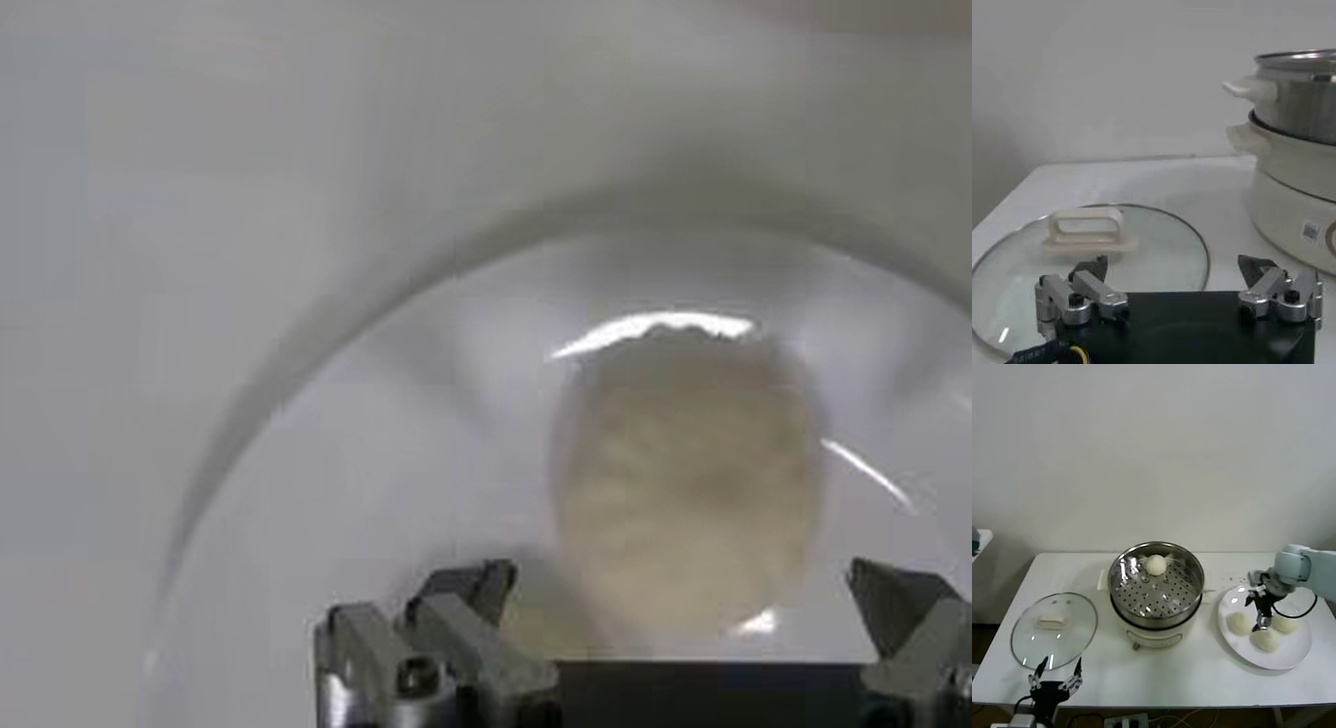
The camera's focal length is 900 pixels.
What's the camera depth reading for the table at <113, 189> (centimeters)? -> Approximately 31 cm
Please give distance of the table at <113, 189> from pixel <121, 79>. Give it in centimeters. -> Approximately 4 cm
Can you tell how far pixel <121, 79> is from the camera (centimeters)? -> Approximately 31 cm
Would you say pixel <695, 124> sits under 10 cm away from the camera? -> No
